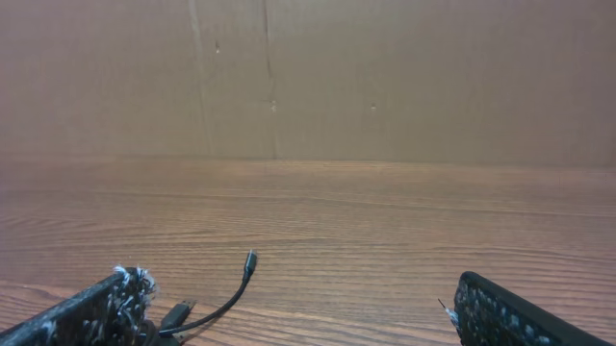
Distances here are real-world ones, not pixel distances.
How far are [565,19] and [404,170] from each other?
333mm

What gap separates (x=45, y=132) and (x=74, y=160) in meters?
0.110

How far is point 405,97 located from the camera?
1.852 feet

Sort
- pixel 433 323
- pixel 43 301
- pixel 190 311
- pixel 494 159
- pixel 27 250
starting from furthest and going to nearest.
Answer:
pixel 494 159 > pixel 27 250 > pixel 43 301 > pixel 190 311 > pixel 433 323

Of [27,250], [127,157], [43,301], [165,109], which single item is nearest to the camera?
[43,301]

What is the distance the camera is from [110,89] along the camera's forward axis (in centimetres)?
65.4

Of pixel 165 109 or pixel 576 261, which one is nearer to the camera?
pixel 576 261

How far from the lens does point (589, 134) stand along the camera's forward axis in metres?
0.537

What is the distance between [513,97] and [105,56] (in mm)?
775

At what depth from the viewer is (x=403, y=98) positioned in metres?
0.565

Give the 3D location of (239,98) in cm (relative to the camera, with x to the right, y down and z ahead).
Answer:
(-13.0, -14.3, 61.7)

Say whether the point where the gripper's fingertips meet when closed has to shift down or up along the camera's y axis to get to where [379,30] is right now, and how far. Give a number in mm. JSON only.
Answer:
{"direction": "up", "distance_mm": 274}

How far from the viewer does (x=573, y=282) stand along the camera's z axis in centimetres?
32.1

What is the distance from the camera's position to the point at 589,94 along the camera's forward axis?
1.685 ft

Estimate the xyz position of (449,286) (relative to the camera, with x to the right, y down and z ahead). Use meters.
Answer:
(0.151, 0.121, 0.324)

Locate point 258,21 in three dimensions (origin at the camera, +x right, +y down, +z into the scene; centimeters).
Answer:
(-8.3, -26.6, 55.4)

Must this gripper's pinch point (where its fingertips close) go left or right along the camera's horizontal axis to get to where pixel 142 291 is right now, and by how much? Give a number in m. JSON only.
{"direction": "left", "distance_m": 0.047}

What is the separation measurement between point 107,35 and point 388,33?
536 mm

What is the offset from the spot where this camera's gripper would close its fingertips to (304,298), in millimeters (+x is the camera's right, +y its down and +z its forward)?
(0, 96, 226)

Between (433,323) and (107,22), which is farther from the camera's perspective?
(107,22)

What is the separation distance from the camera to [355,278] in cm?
34.3

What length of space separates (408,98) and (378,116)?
0.061m

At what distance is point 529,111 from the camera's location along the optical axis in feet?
1.768

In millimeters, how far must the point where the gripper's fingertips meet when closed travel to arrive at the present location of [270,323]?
232

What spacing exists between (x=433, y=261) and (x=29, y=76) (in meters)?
0.866

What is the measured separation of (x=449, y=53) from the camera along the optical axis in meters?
0.523
